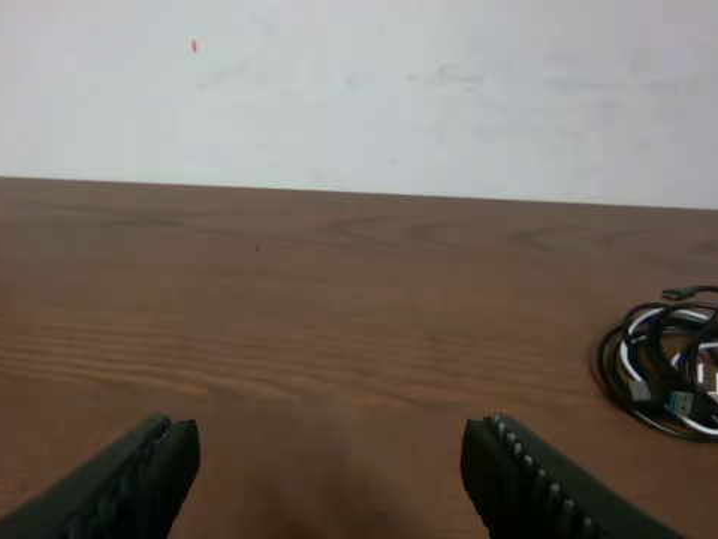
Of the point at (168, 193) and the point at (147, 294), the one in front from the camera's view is the point at (147, 294).
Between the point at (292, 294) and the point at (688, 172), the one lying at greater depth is the point at (688, 172).
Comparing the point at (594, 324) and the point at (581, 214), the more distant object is the point at (581, 214).
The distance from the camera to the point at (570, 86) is 53.7 cm.
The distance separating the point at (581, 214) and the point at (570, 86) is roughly 14.6 cm.
